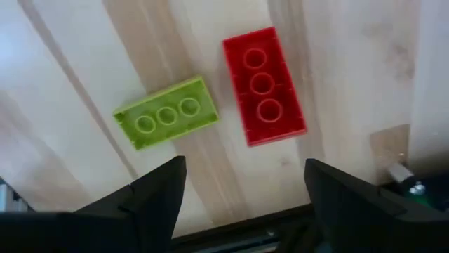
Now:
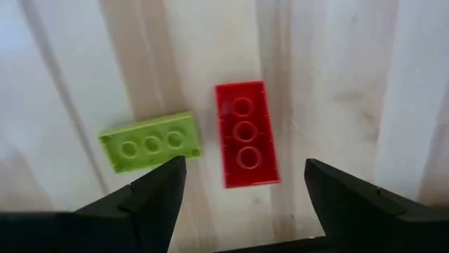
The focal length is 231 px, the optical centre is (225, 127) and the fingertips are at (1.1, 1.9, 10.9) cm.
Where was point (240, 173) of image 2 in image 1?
[262, 128]
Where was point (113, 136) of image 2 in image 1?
[126, 113]
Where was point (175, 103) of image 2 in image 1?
[183, 68]
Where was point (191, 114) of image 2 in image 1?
[202, 76]
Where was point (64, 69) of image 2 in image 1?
[66, 51]
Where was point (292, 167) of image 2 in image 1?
[317, 116]
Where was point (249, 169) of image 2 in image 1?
[272, 122]
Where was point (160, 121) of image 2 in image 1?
[170, 90]
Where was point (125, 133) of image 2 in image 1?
[137, 107]
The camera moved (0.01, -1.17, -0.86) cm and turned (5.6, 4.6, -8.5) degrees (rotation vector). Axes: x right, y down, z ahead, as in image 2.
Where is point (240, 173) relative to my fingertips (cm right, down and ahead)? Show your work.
Same point in image 1: (262, 128)
Lens distortion: small
Without the rotation = (262, 128) rotated by (-5.6, -4.6, 8.5) degrees = (241, 155)
Parallax in y = 155 - 173 = -18 px
Pixels from centre = 155 - 127 = 28 px
Depth = (focal length · move down - pixels from centre · move ahead) / parallax = (231 · (-1.17) - 28 · (-0.86)) / (-18) = (-270.27 - (-24.08)) / (-18) = -246.19 / (-18) = 13.7 cm
Right of the camera = (x - centre x) · depth / focal length = (240 - 225) · 13.7 / 231 = 0.9 cm
Down from the camera = (y - centre y) · depth / focal length = (173 - 127) · 13.7 / 231 = 2.7 cm
From the fingertips = (right, down, depth) - fingertips = (0.9, 2.7, 13.7) - (1.1, 1.9, 10.9) = (-0.2, 0.8, 2.8) cm
Between the fingers? no
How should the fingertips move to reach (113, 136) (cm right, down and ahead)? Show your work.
Same point in image 1: (126, 113)
Lens distortion: small
Without the rotation = (126, 113) rotated by (-5.6, -4.6, 8.5) degrees = (105, 119)
Parallax in y = 119 - 136 = -17 px
Pixels from centre = 119 - 127 = -8 px
Depth = (focal length · move down - pixels from centre · move ahead) / parallax = (231 · (-1.17) - (-8) · (-0.86)) / (-17) = (-270.27 - 6.88) / (-17) = -277.15 / (-17) = 16.3 cm
Right of the camera = (x - centre x) · depth / focal length = (113 - 225) · 16.3 / 231 = -7.9 cm
Down from the camera = (y - centre y) · depth / focal length = (136 - 127) · 16.3 / 231 = 0.6 cm
From the fingertips = (right, down, depth) - fingertips = (-7.9, 0.6, 16.3) - (1.1, 1.9, 10.9) = (-9.0, -1.3, 5.4) cm
Between the fingers? no
